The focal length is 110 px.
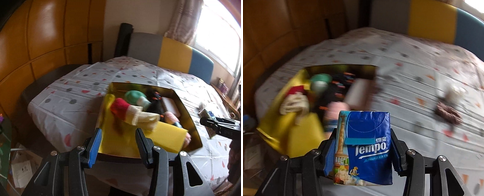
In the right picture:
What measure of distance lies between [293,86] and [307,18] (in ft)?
3.14

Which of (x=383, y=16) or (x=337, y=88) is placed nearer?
(x=337, y=88)

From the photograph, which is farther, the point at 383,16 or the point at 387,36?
the point at 383,16

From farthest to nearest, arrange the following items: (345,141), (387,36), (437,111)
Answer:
(387,36), (437,111), (345,141)

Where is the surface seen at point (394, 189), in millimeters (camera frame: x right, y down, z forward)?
(53, 156, 134)

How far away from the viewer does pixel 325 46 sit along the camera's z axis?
60.4 centimetres

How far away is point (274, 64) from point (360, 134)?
3.011 ft

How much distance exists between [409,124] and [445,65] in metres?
0.38

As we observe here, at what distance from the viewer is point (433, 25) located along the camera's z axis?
0.56 metres

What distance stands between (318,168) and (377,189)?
0.14m

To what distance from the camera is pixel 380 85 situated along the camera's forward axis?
12.01 inches

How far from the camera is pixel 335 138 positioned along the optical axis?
9.4 centimetres

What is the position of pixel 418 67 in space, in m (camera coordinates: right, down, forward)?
(0.202, -0.115, 0.361)

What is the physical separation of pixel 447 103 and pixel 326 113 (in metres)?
0.31

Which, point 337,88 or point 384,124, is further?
point 337,88

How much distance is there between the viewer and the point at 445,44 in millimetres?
543

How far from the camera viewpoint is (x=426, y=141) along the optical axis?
0.19 meters

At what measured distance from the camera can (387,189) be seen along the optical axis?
13.6 centimetres

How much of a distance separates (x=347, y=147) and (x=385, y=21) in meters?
1.00

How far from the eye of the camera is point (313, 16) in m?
0.80

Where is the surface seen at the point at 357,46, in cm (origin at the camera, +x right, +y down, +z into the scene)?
(-3.0, -25.5, 50.5)

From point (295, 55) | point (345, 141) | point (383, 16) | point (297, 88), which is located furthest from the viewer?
point (383, 16)

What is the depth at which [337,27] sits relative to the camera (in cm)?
112.4
